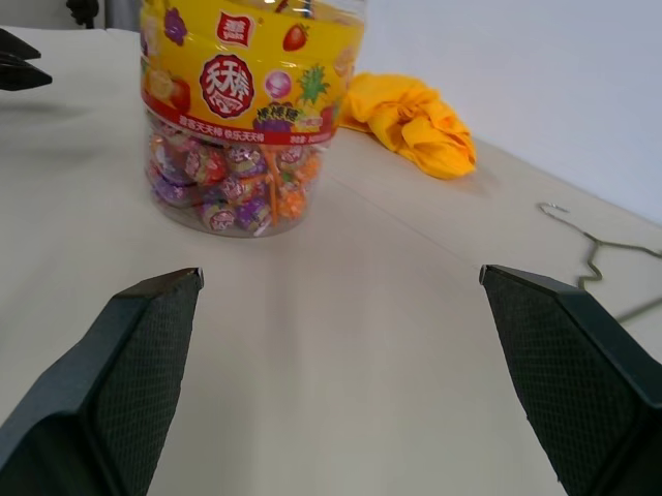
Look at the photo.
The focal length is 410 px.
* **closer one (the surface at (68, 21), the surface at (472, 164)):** The surface at (472, 164)
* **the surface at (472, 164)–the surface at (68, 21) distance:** 97.8 cm
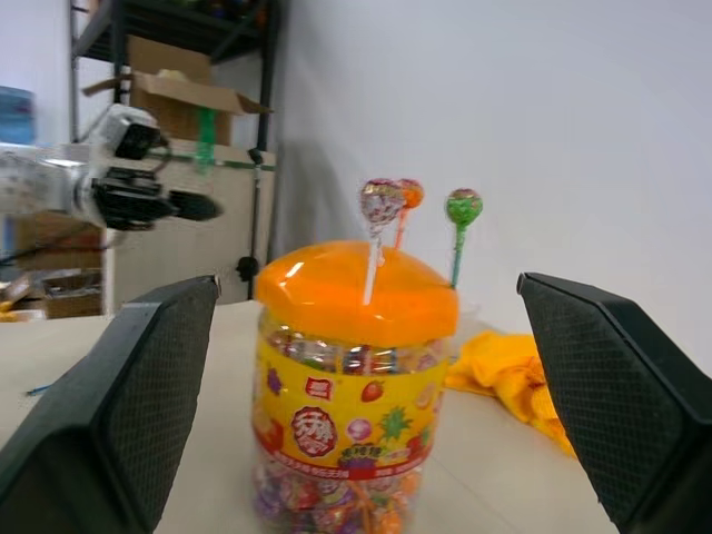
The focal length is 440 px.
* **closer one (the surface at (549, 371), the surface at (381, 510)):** The surface at (549, 371)
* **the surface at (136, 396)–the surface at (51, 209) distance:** 45.8 cm
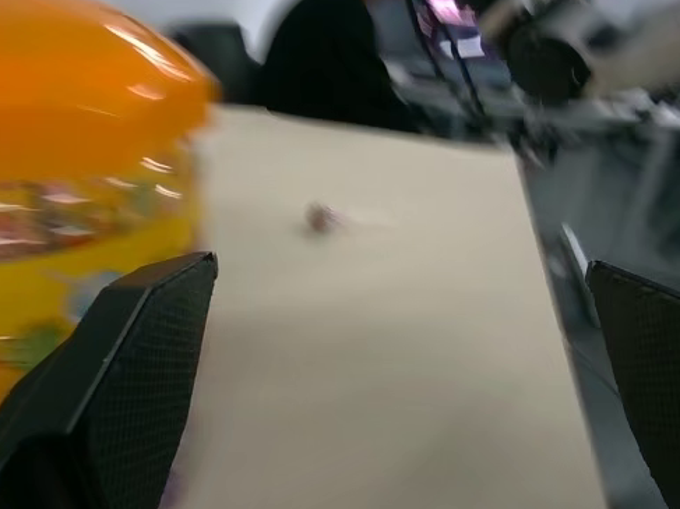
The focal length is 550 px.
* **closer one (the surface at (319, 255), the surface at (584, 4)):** The surface at (584, 4)
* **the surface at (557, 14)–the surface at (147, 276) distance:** 37.5 cm
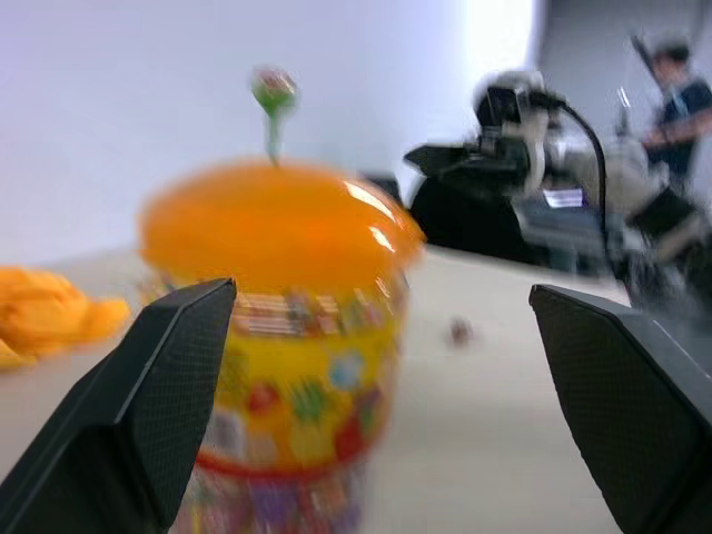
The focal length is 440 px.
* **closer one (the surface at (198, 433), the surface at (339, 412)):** The surface at (198, 433)
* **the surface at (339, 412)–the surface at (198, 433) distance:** 13.0 cm
